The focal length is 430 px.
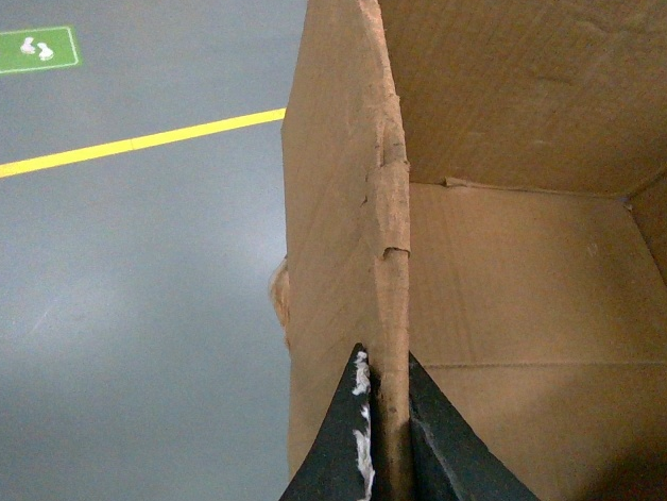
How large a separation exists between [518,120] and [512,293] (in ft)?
0.401

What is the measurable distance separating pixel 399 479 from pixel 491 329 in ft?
0.809

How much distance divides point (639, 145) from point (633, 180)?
0.162 ft

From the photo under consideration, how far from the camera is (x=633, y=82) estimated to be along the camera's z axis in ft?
0.867

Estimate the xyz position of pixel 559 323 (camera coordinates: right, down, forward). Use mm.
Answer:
(167, 54, 312)

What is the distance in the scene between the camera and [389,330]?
0.264 ft

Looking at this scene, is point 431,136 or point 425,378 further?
point 431,136

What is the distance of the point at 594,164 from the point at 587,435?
0.672 feet

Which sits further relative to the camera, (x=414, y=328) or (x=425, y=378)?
(x=414, y=328)

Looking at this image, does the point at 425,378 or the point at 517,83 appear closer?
the point at 425,378

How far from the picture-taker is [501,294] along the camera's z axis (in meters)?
0.311

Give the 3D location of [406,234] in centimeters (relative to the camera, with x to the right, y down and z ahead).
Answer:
(1.5, -0.3, 8.6)

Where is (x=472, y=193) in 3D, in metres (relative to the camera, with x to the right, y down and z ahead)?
(0.112, -0.046, 0.346)

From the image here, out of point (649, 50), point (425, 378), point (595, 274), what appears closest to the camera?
point (425, 378)

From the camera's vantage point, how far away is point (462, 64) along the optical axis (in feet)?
0.802

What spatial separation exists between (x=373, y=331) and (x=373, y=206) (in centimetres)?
2.6

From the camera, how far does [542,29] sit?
0.755 ft

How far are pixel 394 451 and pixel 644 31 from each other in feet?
0.909

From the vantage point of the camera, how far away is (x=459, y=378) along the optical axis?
27.7 cm

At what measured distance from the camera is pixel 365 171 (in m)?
0.103

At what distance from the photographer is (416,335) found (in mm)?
282

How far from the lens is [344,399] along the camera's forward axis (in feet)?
0.240

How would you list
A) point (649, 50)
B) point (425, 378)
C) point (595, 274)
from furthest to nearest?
point (595, 274), point (649, 50), point (425, 378)
